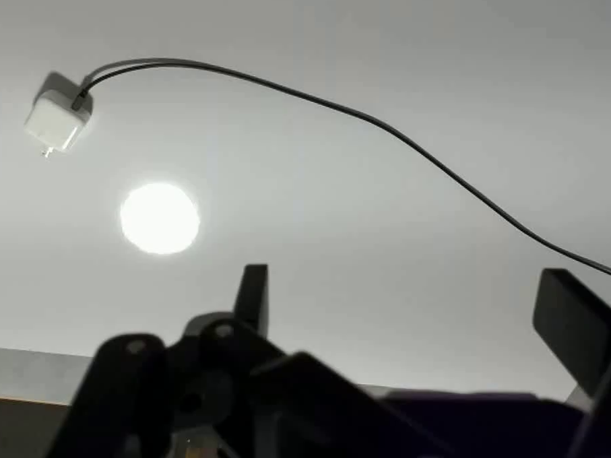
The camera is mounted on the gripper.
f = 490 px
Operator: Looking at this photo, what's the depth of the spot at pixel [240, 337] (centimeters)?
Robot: about 11.2 cm
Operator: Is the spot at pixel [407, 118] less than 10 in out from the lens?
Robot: no
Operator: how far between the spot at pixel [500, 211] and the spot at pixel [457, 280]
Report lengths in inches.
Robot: about 4.4 in
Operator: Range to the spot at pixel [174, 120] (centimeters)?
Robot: about 51.3 cm
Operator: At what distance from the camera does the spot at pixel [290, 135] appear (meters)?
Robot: about 0.529 m
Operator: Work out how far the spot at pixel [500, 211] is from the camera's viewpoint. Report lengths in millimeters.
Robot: about 599 mm
